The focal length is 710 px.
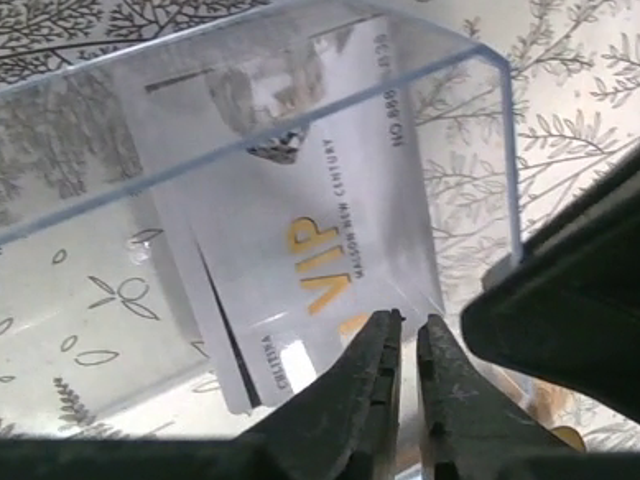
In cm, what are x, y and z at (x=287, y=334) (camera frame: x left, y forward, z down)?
(0.7, 17.4, 2.3)

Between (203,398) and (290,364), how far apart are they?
0.041 meters

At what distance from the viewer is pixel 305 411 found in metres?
0.092

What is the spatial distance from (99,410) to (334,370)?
0.355ft

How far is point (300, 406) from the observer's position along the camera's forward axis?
9.4 centimetres

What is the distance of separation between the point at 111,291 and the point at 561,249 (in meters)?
0.110

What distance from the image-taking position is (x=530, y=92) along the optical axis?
202 mm

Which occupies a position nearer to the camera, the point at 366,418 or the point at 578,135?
the point at 366,418

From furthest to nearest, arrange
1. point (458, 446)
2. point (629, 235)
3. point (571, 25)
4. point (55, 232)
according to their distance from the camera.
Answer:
point (571, 25)
point (55, 232)
point (629, 235)
point (458, 446)

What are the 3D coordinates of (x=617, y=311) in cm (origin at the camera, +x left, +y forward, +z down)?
(-5.5, 12.4, 1.3)

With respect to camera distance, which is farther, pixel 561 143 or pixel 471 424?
pixel 561 143

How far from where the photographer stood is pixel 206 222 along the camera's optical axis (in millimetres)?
152

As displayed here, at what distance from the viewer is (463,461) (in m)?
0.071

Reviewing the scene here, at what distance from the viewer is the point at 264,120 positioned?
144mm

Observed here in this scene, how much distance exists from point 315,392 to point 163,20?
9.3cm

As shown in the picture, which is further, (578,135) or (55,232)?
(578,135)

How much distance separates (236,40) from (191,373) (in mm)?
96

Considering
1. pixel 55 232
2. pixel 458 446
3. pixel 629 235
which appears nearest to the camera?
pixel 458 446

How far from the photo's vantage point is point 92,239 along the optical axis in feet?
0.565

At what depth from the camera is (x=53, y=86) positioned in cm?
15.3

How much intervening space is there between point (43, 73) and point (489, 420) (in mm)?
116

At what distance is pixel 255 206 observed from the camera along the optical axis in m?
0.154

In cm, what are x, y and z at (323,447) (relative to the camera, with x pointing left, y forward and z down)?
(-0.1, 7.8, 2.3)
